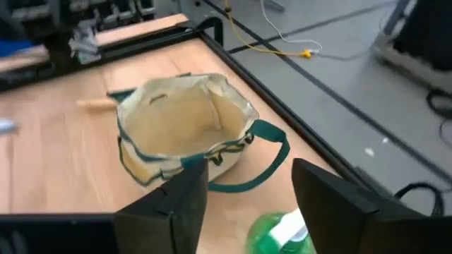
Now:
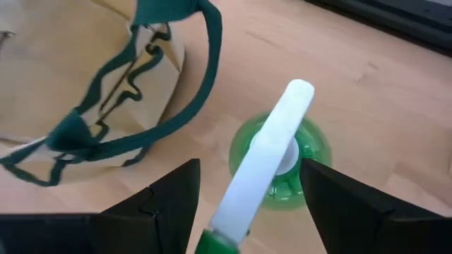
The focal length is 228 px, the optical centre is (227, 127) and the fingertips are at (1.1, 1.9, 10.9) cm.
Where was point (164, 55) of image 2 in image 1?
[241, 150]
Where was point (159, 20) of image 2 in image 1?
[260, 136]
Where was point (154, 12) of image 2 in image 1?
[261, 131]
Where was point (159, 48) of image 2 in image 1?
[244, 145]
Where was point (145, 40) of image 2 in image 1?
[242, 139]
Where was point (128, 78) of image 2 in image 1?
[222, 151]
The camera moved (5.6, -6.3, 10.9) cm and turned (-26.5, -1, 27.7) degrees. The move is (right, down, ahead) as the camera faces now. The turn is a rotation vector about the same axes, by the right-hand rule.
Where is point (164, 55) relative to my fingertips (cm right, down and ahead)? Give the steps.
In image 1: (241, 150)
Lens distortion: small
With the camera's turn undone = (241, 150) rotated by (26.5, 1, -27.7) degrees = (229, 34)
Shift in x = 229 - 164 = 65 px
Pixels from centre = 229 - 227 = 2 px
Depth = (focal length * move right - pixels from centre * move ahead) / shift = (228 * 5.6 - 2 * 10.9) / 65 = (1276.8 - 21.8) / 65 = 1255 / 65 = 19.3 cm
Right of the camera = (x - centre x) * depth / focal length = (164 - 227) * 19.3 / 228 = -5.3 cm
Down from the camera = (y - centre y) * depth / focal length = (55 - 127) * 19.3 / 228 = -6.1 cm
Offset = (right, down, depth) - fingertips = (-5.3, -6.1, 19.3) - (1.1, 1.9, 10.9) = (-6.4, -8.0, 8.4) cm
Would closing now pinch that exact spot? no
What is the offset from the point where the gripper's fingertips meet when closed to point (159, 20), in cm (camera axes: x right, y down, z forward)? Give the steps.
In image 1: (260, 136)
Lens distortion: small
With the camera's turn undone = (260, 136) rotated by (26.5, 1, -27.7) degrees = (241, 8)
Shift in x = 241 - 159 = 82 px
Pixels from centre = 241 - 227 = 14 px
Depth = (focal length * move right - pixels from centre * move ahead) / shift = (228 * 5.6 - 14 * 10.9) / 82 = (1276.8 - 152.6) / 82 = 1124.2 / 82 = 13.7 cm
Right of the camera = (x - centre x) * depth / focal length = (159 - 227) * 13.7 / 228 = -4.1 cm
Down from the camera = (y - centre y) * depth / focal length = (20 - 127) * 13.7 / 228 = -6.4 cm
Offset = (right, down, depth) - fingertips = (-4.1, -6.4, 13.7) - (1.1, 1.9, 10.9) = (-5.2, -8.3, 2.8) cm
Would closing now pinch that exact spot? no
